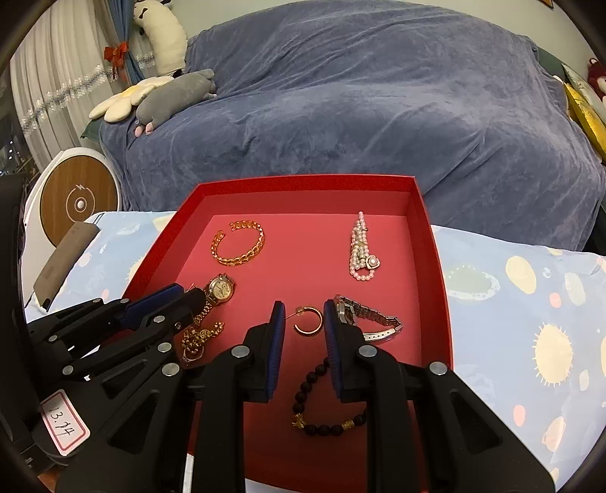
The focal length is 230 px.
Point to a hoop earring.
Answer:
(310, 321)

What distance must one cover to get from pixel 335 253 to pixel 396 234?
0.212ft

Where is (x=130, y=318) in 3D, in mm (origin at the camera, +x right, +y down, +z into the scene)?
(-111, 46, 114)

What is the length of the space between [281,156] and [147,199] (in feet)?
2.338

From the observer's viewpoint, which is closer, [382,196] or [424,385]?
[424,385]

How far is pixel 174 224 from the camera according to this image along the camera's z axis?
21.6cm

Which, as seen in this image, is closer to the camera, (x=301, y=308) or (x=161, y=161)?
(x=301, y=308)

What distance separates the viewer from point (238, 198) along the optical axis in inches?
10.06

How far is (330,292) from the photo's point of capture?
7.40 inches

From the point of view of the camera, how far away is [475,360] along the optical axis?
12.3cm

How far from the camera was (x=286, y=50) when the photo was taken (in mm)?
750

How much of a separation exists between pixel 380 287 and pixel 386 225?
0.241ft

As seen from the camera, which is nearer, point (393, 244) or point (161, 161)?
point (393, 244)

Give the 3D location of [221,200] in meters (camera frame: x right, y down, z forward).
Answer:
(-0.097, -0.054, 0.262)

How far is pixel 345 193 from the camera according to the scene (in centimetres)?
22.7

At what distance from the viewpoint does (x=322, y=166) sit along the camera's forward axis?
61.8 centimetres

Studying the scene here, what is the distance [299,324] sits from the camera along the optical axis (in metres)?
0.173

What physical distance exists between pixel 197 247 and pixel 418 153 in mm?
552
